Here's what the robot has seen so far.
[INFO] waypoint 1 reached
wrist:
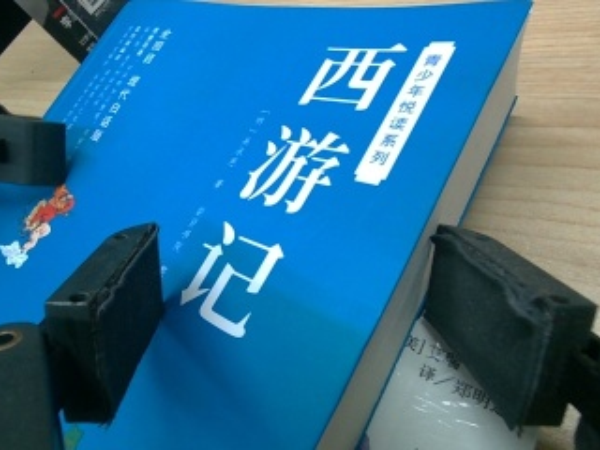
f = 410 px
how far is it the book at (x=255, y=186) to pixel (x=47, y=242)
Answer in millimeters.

about 76 mm

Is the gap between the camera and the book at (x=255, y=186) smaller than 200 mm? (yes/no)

yes

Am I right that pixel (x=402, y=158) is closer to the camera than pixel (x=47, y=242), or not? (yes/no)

yes

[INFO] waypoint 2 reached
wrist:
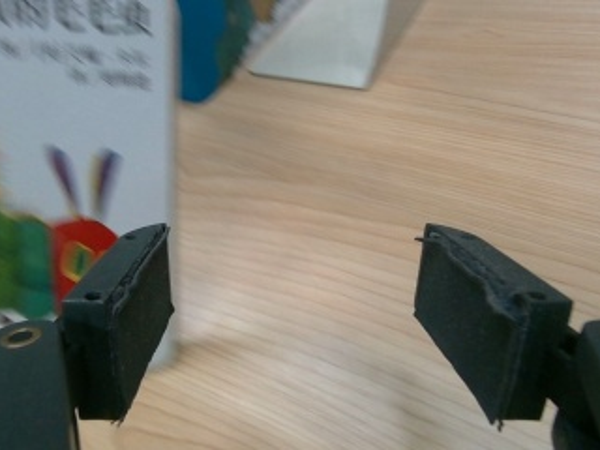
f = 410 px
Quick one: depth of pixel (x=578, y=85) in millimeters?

about 216 mm

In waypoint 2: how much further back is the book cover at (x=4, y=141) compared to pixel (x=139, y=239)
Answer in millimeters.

about 30 mm

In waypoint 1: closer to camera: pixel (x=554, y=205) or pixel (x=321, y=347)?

pixel (x=321, y=347)

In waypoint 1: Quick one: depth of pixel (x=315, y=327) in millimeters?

about 73 mm

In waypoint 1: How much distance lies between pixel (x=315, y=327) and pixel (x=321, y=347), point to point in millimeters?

about 4 mm

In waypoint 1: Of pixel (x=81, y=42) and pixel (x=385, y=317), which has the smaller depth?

pixel (x=385, y=317)

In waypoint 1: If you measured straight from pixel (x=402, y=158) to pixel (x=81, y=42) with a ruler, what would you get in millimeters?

about 300 mm

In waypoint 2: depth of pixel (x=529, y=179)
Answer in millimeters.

about 184 mm

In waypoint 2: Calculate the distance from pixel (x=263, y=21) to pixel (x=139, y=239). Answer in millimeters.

about 244 mm

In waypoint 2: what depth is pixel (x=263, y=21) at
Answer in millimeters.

about 282 mm

